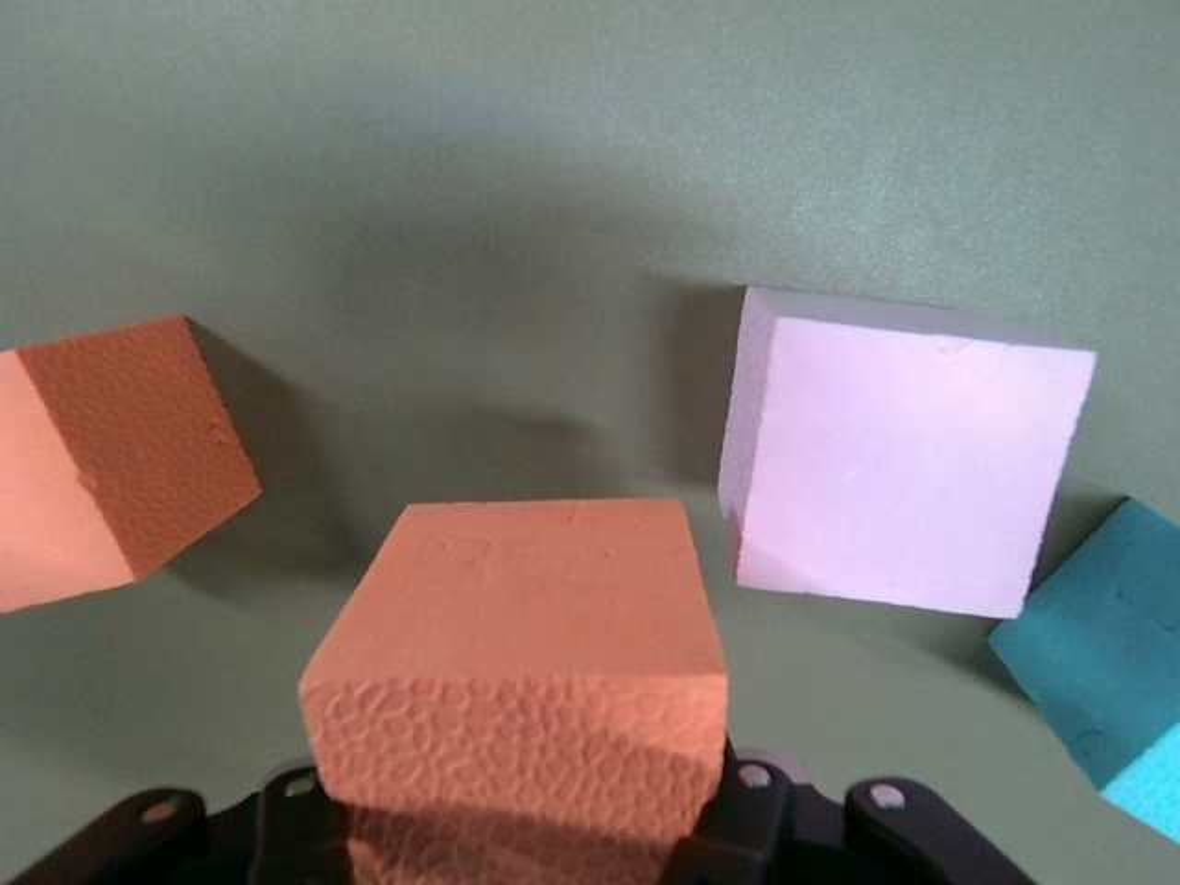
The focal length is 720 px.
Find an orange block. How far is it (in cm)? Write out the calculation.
Pixel: (124, 461)
Endpoints: (82, 335), (136, 577)
Apparent size = sqrt((136 - 82)^2 + (577 - 335)^2) = 248 px
Physical size ≈ 6.0 cm
Distance from the camera = focal length * physical size / apparent size = 720 * 6.0 / 248 = 17.4 cm
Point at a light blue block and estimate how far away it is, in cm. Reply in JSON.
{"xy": [1092, 649], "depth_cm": 18.2}
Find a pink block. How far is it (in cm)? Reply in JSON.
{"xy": [898, 434], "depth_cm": 14.1}
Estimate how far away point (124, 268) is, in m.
0.207
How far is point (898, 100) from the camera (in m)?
0.175
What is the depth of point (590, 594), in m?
0.116
